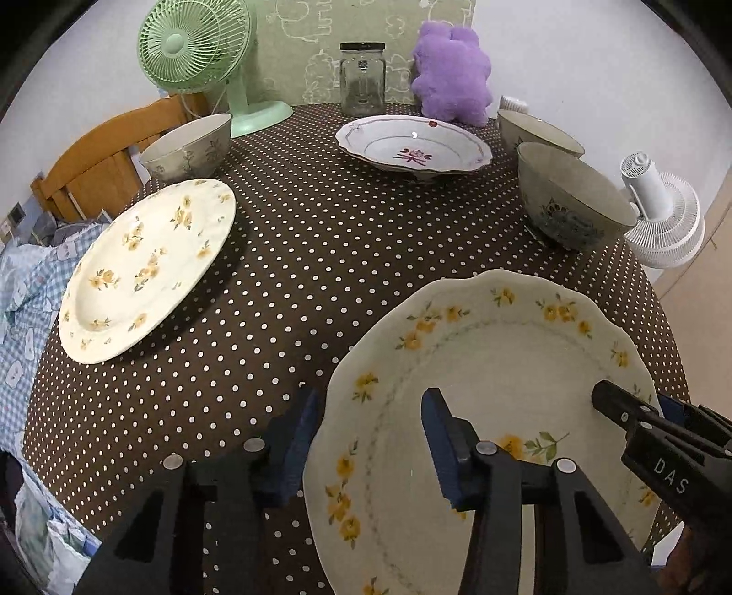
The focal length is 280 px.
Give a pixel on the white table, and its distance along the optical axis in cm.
Not in the image
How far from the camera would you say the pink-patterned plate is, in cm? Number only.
30.3
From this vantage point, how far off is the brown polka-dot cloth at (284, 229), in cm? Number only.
22.0
